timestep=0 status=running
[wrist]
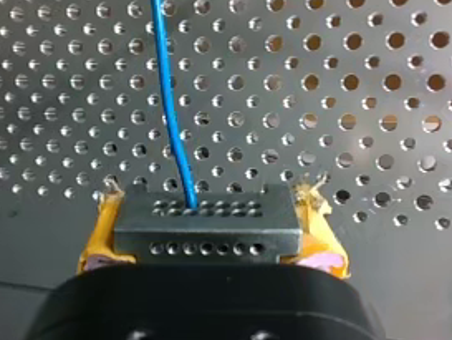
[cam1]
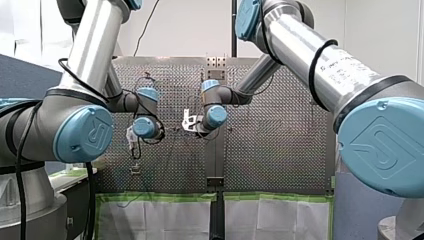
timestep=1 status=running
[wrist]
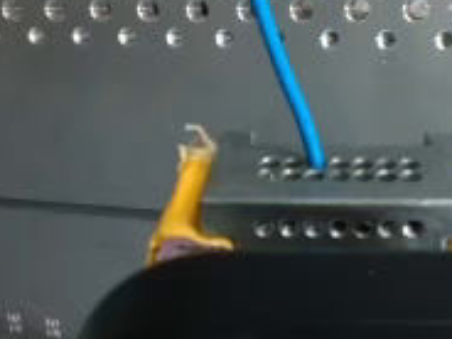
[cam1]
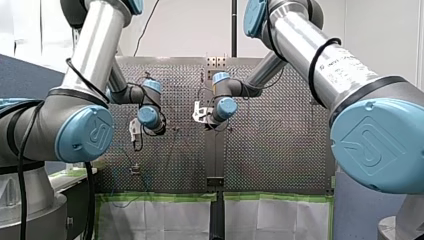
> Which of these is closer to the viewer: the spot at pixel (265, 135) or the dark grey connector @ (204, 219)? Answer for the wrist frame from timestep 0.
the dark grey connector @ (204, 219)
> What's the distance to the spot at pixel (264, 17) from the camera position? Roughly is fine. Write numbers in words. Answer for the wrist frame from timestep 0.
eleven inches
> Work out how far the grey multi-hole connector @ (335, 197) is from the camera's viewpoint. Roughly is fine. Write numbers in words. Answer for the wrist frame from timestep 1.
four inches
